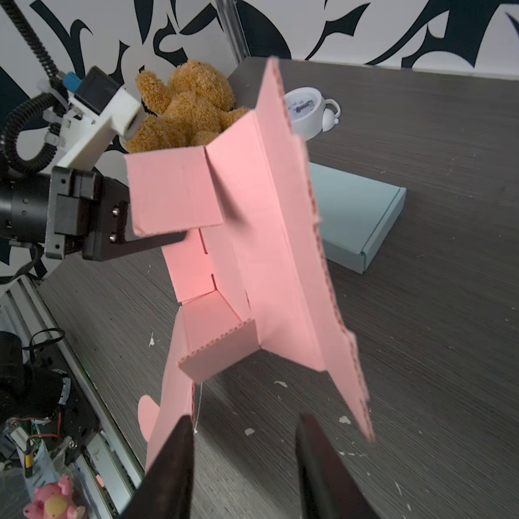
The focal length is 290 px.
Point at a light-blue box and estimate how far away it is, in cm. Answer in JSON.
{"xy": [359, 204], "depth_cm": 36.8}
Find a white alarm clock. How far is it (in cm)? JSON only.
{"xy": [313, 117], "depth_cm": 49.1}
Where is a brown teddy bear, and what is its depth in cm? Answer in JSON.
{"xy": [192, 103], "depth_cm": 54.8}
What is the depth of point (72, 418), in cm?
40.8
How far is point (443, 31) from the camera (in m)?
0.475
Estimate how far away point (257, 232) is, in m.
0.123
